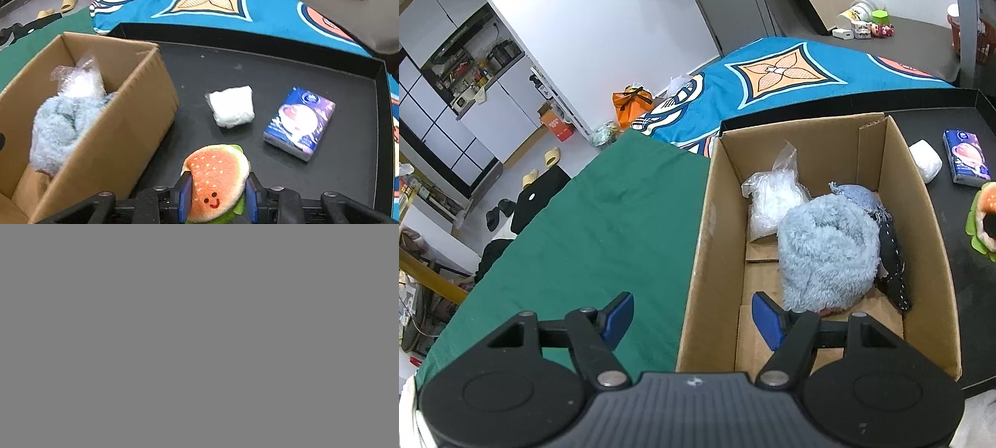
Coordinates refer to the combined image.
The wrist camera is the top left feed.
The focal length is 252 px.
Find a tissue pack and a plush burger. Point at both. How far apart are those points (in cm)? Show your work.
Tissue pack: at (300, 123), depth ≈ 23.9 cm
Plush burger: at (217, 187), depth ≈ 12.6 cm
Offset across the image ≈ 8.5 cm
Depth offset = 23.9 - 12.6 = 11.3 cm
Total distance = sqrt(offset across the image^2 + depth offset^2) = sqrt(8.5^2 + 11.3^2) = 14.1 cm
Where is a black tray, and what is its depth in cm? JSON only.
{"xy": [385, 103], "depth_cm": 24.7}
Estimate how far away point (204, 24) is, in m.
0.412
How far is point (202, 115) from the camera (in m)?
0.285
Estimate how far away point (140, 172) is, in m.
0.214
